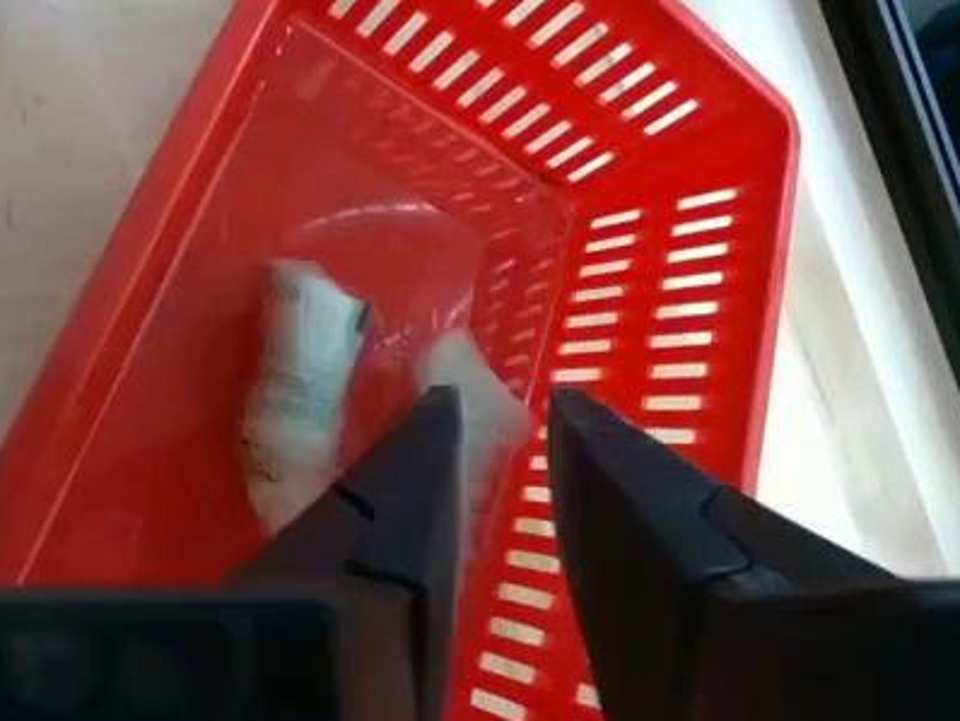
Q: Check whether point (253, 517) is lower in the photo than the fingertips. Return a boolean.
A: True.
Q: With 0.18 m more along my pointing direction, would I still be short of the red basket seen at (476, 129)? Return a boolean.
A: False
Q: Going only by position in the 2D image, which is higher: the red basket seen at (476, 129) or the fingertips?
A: The red basket seen at (476, 129).
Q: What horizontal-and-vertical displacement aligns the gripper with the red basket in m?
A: 0.004 m to the left; 0.026 m up.
